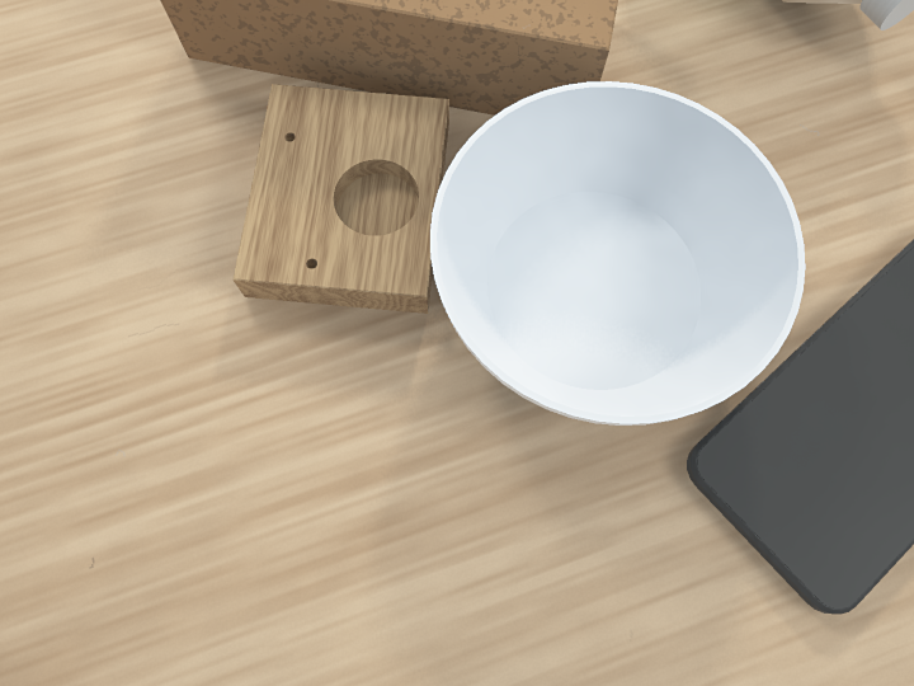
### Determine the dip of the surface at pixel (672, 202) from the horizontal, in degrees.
55

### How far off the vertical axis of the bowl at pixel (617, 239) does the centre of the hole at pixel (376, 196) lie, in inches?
3.7

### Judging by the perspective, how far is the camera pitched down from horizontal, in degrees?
72

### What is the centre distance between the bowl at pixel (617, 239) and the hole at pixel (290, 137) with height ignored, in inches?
5.5

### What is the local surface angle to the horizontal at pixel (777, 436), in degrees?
0

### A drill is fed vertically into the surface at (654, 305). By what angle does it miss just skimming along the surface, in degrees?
90

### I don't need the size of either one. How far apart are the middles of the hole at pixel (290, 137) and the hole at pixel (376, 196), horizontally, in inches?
1.8

